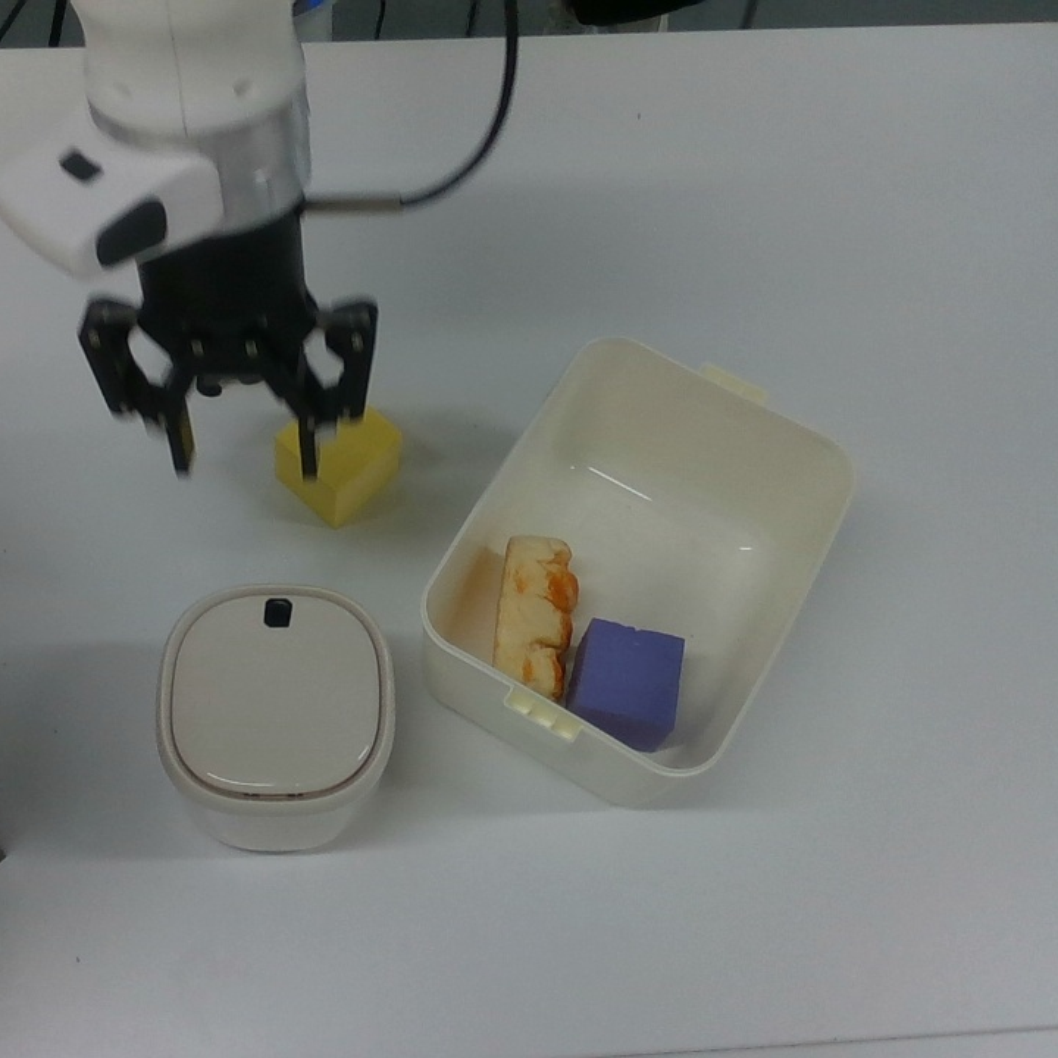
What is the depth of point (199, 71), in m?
0.480
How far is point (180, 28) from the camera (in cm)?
46.5
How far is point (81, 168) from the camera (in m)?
0.508
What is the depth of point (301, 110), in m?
0.524
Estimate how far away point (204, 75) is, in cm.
48.2
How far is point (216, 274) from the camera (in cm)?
55.4
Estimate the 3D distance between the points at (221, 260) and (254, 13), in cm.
10.7
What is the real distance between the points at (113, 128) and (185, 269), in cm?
6.9
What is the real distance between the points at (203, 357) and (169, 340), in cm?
1.9
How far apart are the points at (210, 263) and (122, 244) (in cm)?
5.1
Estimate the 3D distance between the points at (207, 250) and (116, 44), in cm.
9.3
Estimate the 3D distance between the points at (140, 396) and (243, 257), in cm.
12.7
